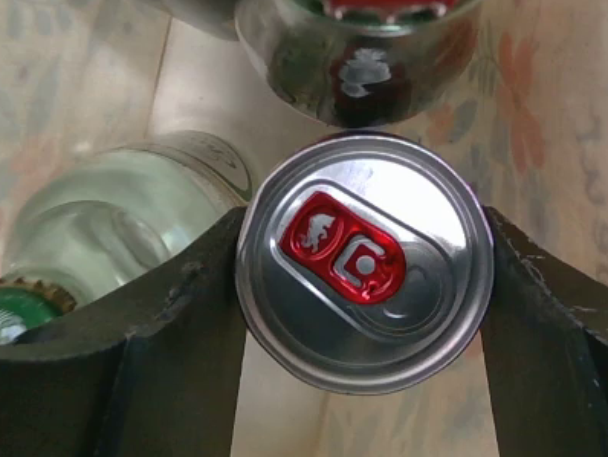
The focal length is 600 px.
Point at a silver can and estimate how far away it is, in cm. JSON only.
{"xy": [365, 252], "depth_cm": 11.3}
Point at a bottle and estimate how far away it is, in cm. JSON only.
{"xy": [121, 213], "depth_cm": 16.0}
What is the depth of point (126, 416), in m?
0.067
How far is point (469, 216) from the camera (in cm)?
11.5
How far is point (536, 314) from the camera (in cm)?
8.8
